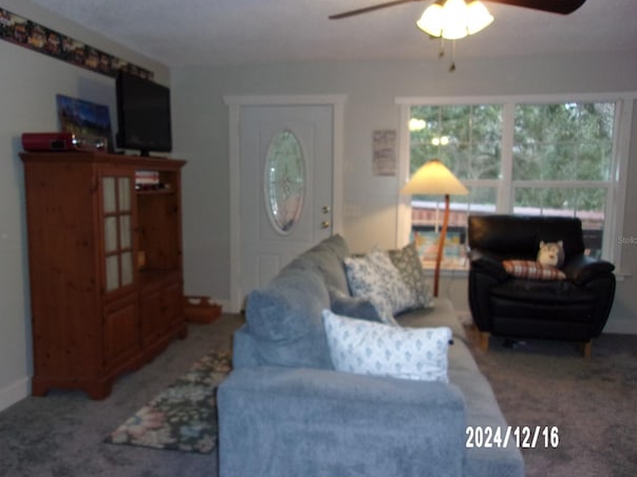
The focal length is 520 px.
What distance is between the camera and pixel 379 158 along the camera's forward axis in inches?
182

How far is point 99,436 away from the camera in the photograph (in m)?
2.62

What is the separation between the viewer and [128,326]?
3346 mm

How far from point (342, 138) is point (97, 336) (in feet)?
8.73

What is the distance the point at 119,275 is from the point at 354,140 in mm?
2373

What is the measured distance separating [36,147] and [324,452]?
237 cm

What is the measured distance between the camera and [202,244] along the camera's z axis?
4980 mm

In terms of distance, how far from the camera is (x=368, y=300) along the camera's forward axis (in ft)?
7.19

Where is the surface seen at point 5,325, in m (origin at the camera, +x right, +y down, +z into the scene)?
(-1.77, 0.49, 2.93)

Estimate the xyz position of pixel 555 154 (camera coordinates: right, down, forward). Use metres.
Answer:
(2.05, -0.73, 4.48)

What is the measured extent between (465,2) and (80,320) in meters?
2.64

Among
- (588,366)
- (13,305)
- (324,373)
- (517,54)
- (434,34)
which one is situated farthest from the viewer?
(517,54)

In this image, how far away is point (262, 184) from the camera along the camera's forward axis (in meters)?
4.82

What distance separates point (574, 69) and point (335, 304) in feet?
11.1

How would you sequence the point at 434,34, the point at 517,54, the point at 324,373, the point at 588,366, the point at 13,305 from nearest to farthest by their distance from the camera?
the point at 324,373 → the point at 434,34 → the point at 13,305 → the point at 588,366 → the point at 517,54

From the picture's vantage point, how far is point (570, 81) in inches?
170

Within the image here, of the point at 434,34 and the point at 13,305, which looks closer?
the point at 434,34

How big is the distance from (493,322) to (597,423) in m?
1.15

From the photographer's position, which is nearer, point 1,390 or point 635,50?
point 1,390

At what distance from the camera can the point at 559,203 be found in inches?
179

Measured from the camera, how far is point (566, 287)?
374 cm

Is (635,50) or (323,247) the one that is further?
(635,50)

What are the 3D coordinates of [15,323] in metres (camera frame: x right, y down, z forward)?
(-1.75, 0.49, 2.99)
